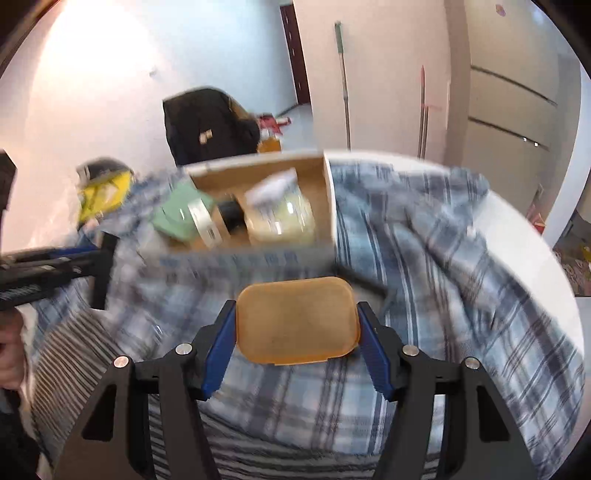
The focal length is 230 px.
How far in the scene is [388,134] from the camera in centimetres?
128.1

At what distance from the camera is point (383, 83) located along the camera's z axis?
104.7cm

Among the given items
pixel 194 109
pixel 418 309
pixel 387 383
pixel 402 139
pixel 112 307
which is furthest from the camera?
pixel 402 139

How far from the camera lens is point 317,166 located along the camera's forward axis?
1.091ft

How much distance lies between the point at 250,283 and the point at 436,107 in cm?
150.6

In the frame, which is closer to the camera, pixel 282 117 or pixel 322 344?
pixel 322 344

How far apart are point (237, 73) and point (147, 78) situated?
51.78 inches

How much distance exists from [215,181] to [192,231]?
0.112 metres

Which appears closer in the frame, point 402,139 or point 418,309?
point 418,309

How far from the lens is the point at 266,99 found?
2.853 metres

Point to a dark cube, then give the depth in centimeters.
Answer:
(230, 214), 26.8 centimeters

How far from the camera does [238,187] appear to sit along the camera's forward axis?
35.9cm

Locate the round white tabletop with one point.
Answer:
(517,236)

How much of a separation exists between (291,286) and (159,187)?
44.1 centimetres

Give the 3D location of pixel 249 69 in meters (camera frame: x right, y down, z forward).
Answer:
(-0.598, -2.377, 2.332)

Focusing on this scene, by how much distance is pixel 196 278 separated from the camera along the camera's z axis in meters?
0.243

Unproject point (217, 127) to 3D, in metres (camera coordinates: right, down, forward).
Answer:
(-0.489, -0.752, 1.236)

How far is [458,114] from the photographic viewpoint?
778mm

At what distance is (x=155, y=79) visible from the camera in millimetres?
1290
